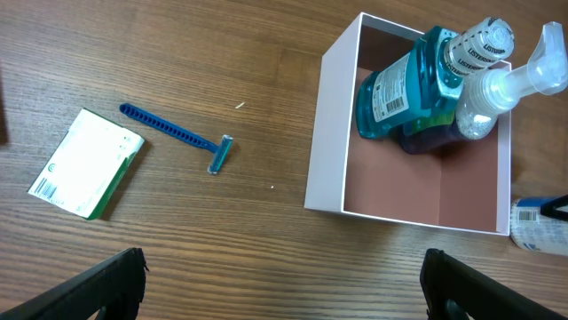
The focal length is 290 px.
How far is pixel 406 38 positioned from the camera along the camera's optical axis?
11.72 inches

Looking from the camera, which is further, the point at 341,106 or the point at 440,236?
the point at 440,236

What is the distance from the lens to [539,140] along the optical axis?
44.2cm

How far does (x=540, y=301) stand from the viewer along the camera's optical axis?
40.2cm

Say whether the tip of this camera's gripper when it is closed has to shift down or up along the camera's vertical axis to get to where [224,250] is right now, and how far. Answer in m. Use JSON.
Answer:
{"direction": "down", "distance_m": 0.059}

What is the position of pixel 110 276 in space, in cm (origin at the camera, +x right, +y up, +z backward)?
(-4.7, -3.1, -7.7)

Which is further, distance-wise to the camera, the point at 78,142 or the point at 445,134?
the point at 445,134

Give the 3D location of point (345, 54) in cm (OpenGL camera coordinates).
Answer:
(6.2, 10.6, -28.6)

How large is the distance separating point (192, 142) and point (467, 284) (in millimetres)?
274

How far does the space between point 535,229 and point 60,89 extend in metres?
0.575

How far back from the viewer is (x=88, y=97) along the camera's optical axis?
11.21 inches

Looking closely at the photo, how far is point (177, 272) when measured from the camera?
0.937 feet

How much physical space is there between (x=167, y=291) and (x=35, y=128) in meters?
0.199

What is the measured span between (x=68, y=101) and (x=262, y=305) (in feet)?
0.929

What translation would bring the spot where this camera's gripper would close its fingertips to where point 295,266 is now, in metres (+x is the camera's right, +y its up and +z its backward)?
(0.014, -0.082, -0.222)

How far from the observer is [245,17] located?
340mm

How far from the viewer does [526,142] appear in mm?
434

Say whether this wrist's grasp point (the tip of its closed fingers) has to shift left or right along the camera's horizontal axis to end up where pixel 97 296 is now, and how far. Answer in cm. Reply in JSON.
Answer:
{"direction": "left", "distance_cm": 4.6}

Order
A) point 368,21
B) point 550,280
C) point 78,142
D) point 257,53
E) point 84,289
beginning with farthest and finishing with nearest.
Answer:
point 550,280 → point 257,53 → point 368,21 → point 78,142 → point 84,289

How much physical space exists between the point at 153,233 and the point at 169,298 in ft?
0.213

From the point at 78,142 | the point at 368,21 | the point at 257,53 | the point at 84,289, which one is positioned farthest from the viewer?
the point at 257,53

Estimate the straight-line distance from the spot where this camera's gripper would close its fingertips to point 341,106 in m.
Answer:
0.207

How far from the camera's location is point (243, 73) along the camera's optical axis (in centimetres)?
33.0

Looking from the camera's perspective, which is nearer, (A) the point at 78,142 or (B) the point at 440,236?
(A) the point at 78,142

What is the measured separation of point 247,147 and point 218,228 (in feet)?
0.304

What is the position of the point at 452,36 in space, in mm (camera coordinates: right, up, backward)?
(138, 102, -233)

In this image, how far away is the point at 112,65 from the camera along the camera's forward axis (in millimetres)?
294
